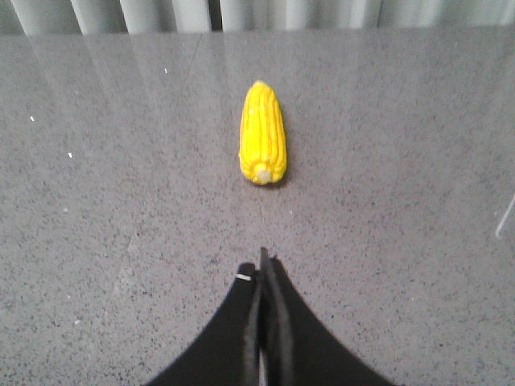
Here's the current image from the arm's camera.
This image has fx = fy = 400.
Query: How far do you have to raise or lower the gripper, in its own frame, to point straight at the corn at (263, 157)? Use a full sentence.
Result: In the gripper's frame, the vertical correction needed to align with the corn at (263, 157) is 0.043 metres down.
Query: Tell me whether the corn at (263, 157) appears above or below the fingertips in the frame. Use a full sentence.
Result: In the frame, the corn at (263, 157) is above the fingertips.
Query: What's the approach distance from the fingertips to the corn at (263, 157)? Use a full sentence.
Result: Only counting the approach direction, the corn at (263, 157) is forward of the fingertip plane by 0.282 metres.
